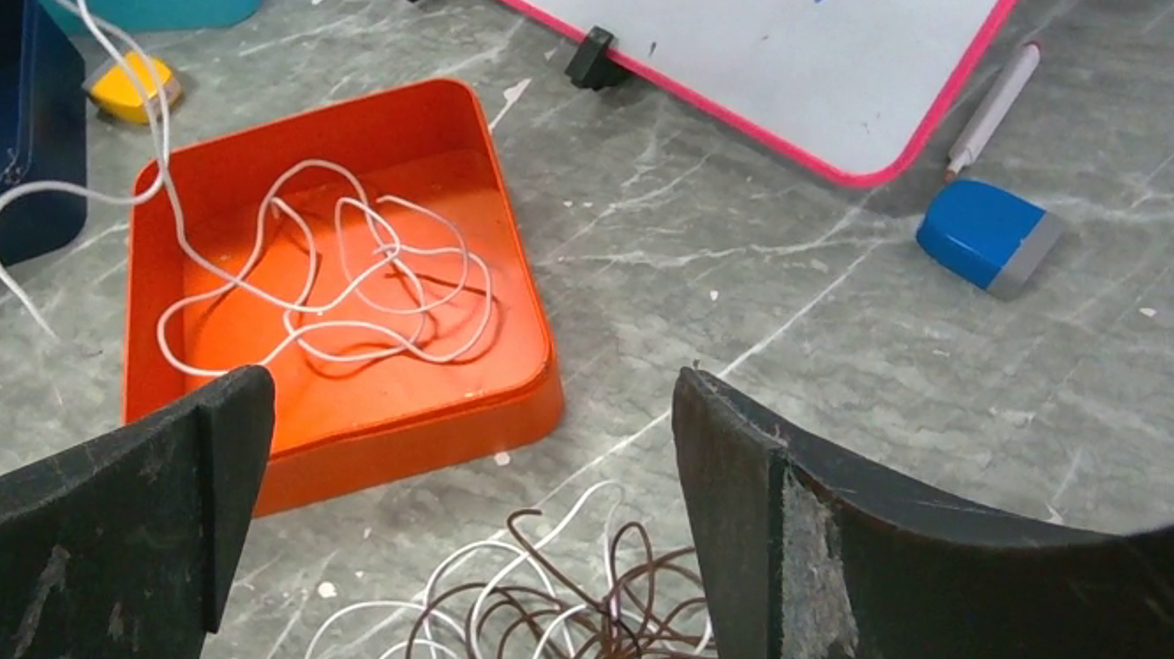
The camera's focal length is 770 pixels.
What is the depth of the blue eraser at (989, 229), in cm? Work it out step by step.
Actual size: about 4.5 cm
Edge pixels: (963, 277), (1010, 195)
Size in pixels = sqrt((1010 - 963)^2 + (277 - 195)^2) = 95 px
Distance from the camera = focal length * actual size / size in pixels = 770 * 4.5 / 95 = 36.5 cm
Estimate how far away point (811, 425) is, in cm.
33.8
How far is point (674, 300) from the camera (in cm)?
37.9
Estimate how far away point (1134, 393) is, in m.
0.325
